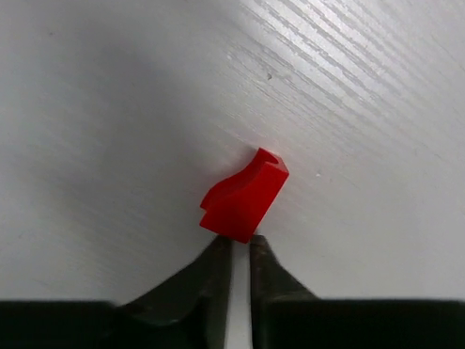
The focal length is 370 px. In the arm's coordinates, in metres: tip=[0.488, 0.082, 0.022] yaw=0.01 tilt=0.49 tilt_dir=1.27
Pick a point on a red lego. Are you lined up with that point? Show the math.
Red lego: pixel (237, 204)
Spot straight below the gripper: (239, 238)
Offset right in the picture ≈ -0.003 m
Offset up in the picture ≈ 0.021 m
Picture right, in the arm's axes = (cos(yaw), sin(yaw)) = (cos(0.01), sin(0.01)) = (1.000, 0.010)
Picture up, in the arm's axes = (-sin(yaw), cos(yaw)) = (-0.010, 1.000)
Move = offset right × picture right + offset up × picture up = -0.003 × (1.000, 0.010) + 0.021 × (-0.010, 1.000) = (-0.003, 0.021) m
New position = tip + move = (0.488, 0.082) + (-0.003, 0.021) = (0.485, 0.103) m
Length of the move = √((-0.003)² + 0.021²) = 0.021 m
Lined up (within 0.02 m)? 0.021 ≥ 0.02, so no
